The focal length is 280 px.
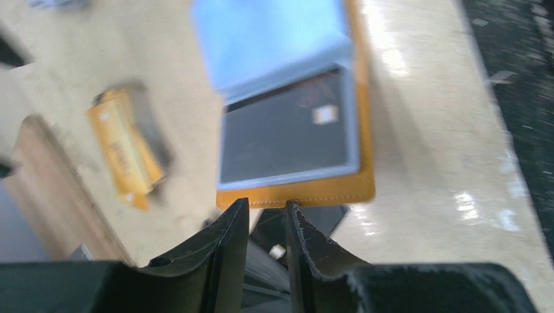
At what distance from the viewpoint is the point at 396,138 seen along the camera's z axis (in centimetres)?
15.5

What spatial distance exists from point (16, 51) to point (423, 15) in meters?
0.23

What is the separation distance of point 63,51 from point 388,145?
32.7 centimetres

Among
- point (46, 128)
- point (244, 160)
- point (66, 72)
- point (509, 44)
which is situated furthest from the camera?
point (46, 128)

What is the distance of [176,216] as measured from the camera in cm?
27.9

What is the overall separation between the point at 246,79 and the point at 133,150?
13.5cm

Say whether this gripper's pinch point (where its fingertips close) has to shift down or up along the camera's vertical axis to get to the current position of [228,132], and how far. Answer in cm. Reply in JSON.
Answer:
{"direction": "up", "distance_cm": 4.2}

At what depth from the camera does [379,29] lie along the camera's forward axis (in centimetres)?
14.2

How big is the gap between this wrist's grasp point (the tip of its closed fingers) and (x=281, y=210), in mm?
64

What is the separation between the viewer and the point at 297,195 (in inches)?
5.99

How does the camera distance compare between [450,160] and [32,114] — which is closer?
[450,160]

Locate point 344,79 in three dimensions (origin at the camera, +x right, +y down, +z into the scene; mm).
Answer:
(32, -40, 142)

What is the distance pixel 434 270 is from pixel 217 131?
0.651 ft

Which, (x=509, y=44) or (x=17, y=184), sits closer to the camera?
(x=509, y=44)

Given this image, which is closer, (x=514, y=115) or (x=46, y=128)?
(x=514, y=115)

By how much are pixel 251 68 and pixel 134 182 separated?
165 millimetres

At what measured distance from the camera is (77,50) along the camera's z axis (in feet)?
0.89

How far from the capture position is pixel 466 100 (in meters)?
0.13

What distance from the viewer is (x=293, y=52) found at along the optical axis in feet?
0.49

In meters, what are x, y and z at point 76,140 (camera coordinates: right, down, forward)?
(-0.243, -0.022, 0.329)

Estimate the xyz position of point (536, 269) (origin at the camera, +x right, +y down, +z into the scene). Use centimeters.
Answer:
(13.0, 5.7, 14.2)

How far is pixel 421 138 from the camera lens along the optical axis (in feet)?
0.49

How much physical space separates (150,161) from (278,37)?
0.506ft

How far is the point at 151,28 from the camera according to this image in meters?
0.22

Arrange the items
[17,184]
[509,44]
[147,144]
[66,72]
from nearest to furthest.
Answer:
[509,44]
[147,144]
[66,72]
[17,184]

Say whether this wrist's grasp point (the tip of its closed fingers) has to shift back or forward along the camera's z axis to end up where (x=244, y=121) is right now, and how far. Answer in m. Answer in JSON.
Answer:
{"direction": "forward", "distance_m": 0.033}

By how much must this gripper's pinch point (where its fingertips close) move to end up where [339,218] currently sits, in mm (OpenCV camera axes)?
(47, 16, 40)
